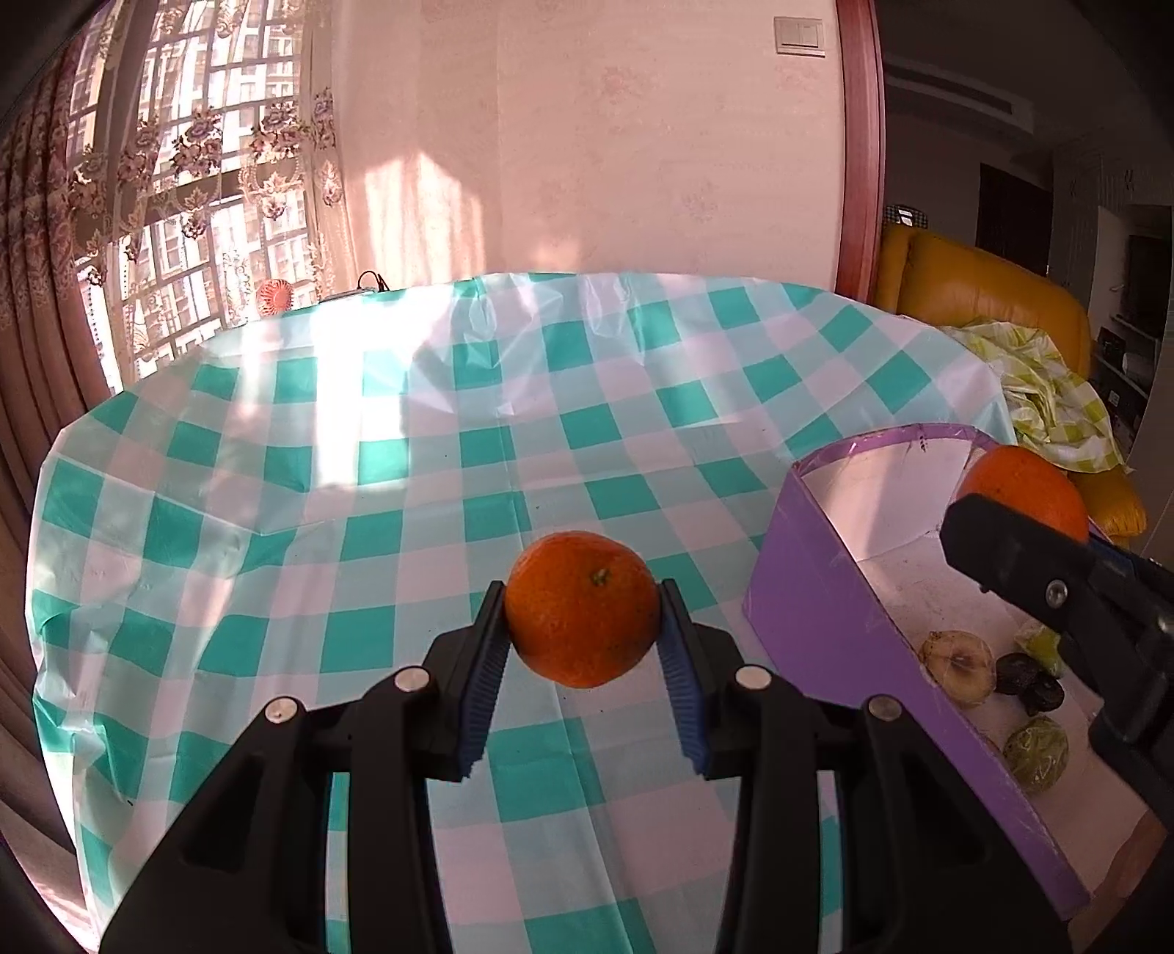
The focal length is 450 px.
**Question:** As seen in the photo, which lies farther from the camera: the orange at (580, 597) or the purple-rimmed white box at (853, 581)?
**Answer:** the purple-rimmed white box

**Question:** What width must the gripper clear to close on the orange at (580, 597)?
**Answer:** around 0.038 m

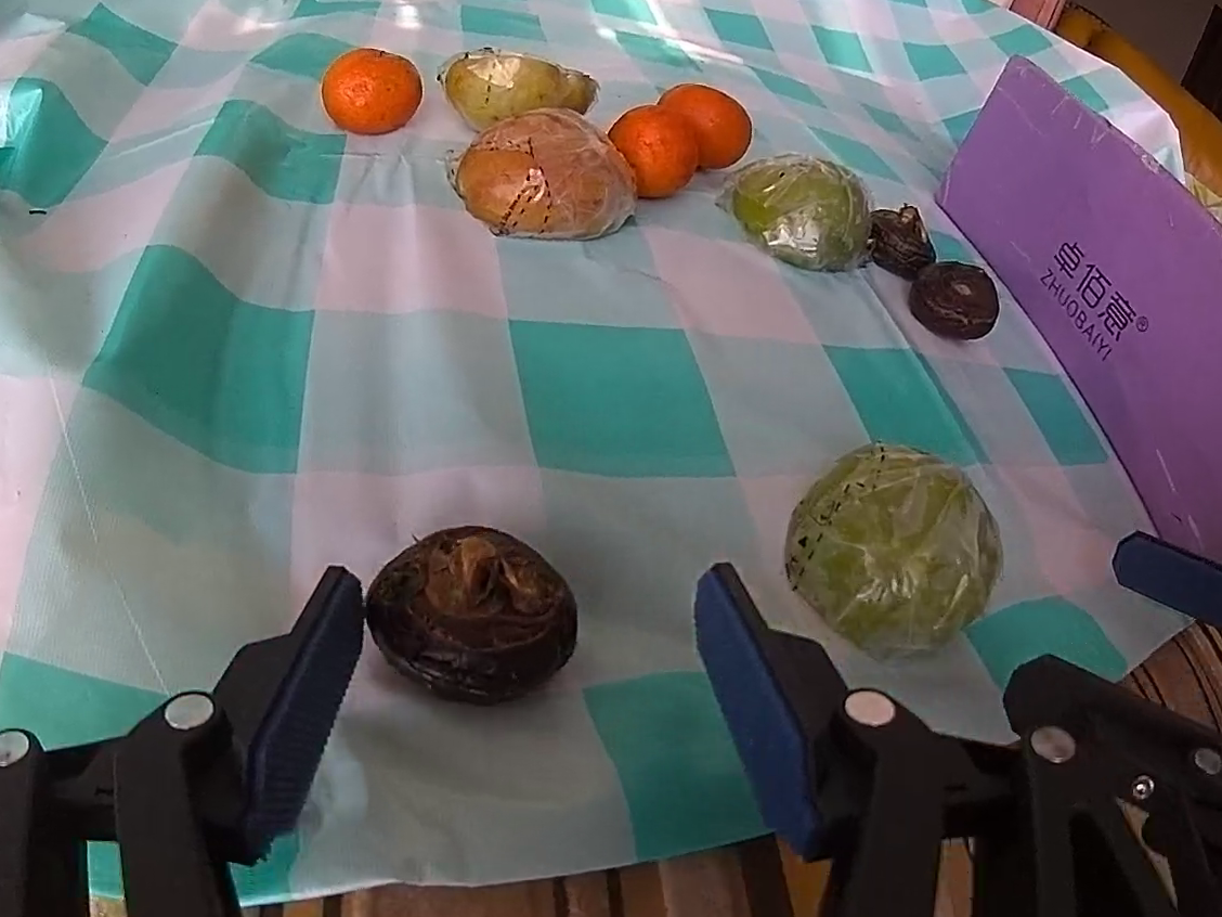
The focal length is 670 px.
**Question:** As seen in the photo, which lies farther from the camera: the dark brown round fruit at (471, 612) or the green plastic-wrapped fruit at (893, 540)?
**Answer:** the green plastic-wrapped fruit

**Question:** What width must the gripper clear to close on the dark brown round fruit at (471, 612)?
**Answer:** around 0.036 m

